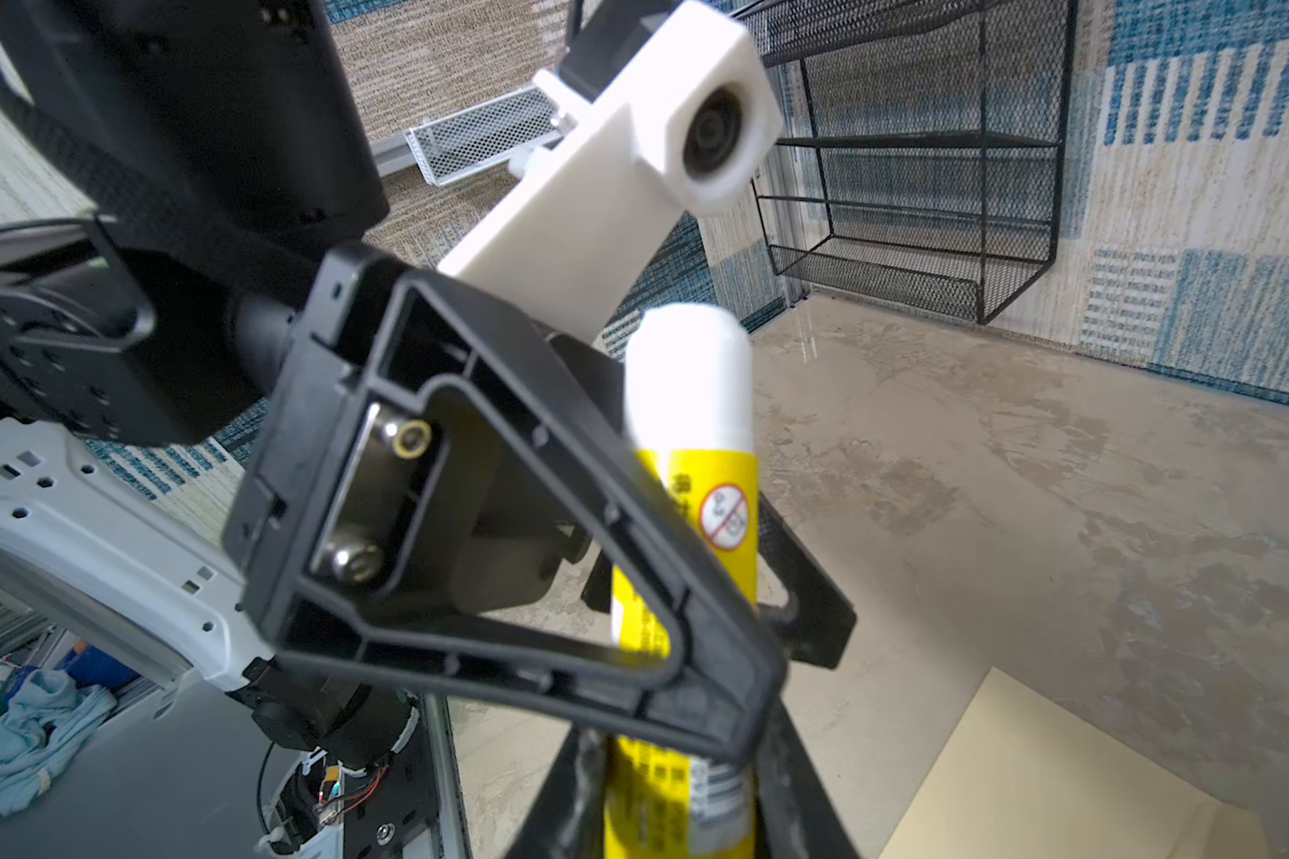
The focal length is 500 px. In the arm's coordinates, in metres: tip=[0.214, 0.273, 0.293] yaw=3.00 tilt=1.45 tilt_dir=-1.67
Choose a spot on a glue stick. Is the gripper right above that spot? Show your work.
Glue stick: pixel (683, 459)
Spot straight below the gripper: (674, 720)
Gap right in the image ~ 0.015 m
Gap up in the image ~ 0.015 m
Image right, in the arm's axes = (cos(yaw), sin(yaw)) = (cos(3.00), sin(3.00)) = (-0.990, 0.141)
Image up, in the arm's axes = (-sin(yaw), cos(yaw)) = (-0.141, -0.990)
Move = gap right * image right + gap up * image up = 0.015 * (-0.990, 0.141) + 0.015 * (-0.141, -0.990) = (-0.017, -0.013) m
Goal = tip + move = (0.214, 0.273) + (-0.017, -0.013) = (0.197, 0.260) m
Length of the move = sqrt((-0.017)**2 + (-0.013)**2) = 0.021 m
Lined up (within 0.02 m)? 0.021 >= 0.02, so no
